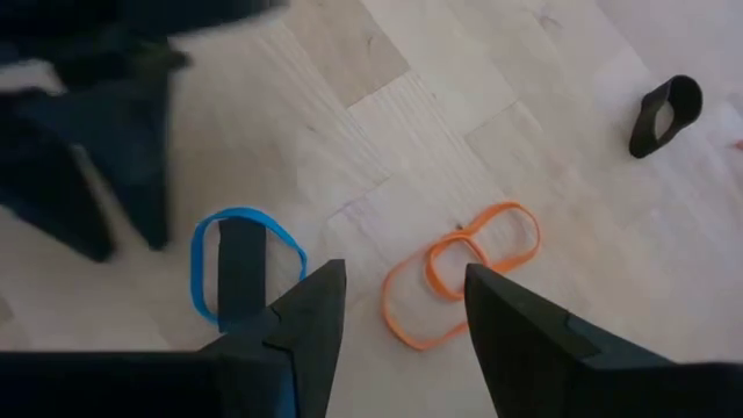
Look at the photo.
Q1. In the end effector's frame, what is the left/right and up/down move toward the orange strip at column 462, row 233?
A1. Right by 0.038 meters / down by 0.029 meters

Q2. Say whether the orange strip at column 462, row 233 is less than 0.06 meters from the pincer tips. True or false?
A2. False

